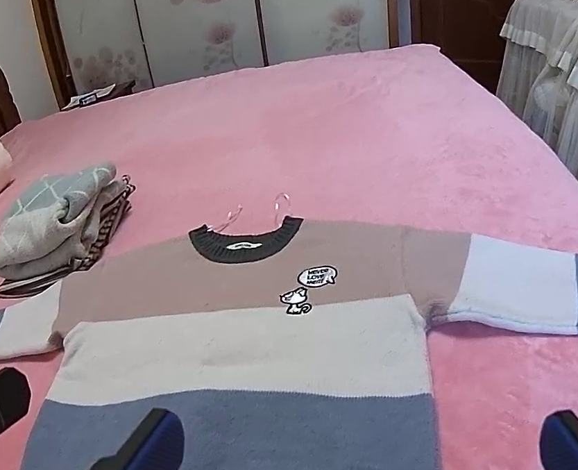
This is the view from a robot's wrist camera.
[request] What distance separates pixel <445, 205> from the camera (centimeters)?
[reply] 62.1 centimeters
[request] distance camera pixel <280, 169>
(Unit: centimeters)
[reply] 82.7 centimeters
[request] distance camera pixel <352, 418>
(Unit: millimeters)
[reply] 365 millimeters
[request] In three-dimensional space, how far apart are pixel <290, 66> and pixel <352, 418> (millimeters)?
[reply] 1540 millimeters
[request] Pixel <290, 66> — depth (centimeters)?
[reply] 164.3 centimeters
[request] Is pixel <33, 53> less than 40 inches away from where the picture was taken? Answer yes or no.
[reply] No
